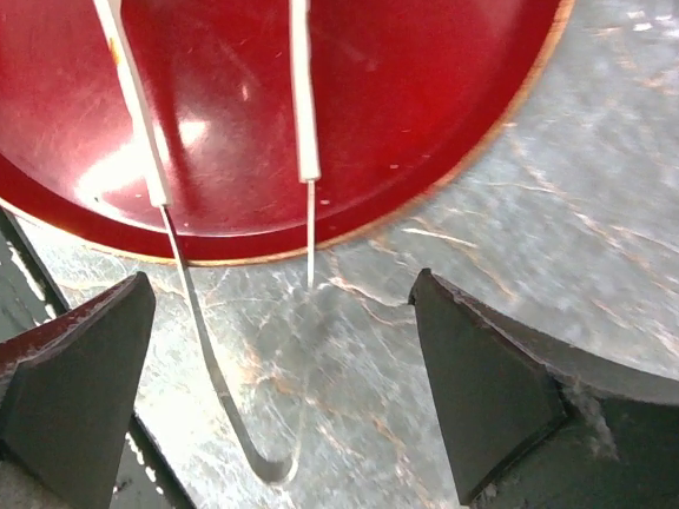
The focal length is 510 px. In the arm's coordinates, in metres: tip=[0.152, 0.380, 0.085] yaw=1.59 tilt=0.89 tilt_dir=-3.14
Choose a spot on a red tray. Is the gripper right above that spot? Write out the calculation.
Red tray: pixel (439, 17)
Spot straight below the gripper: (282, 265)
Offset right in the image ≈ 0.069 m
Offset up in the image ≈ 0.109 m
Image right, in the arm's axes = (cos(yaw), sin(yaw)) = (cos(1.59), sin(1.59)) = (-0.019, 1.000)
Image up, in the arm's axes = (-sin(yaw), cos(yaw)) = (-1.000, -0.019)
Move = offset right × image right + offset up × image up = 0.069 × (-0.019, 1.000) + 0.109 × (-1.000, -0.019) = (-0.110, 0.067) m
New position = tip + move = (0.152, 0.380) + (-0.110, 0.067) = (0.042, 0.447) m
Length of the move = √((-0.110)² + 0.067²) = 0.129 m
Lined up (within 0.02 m)? 0.129 ≥ 0.02, so no
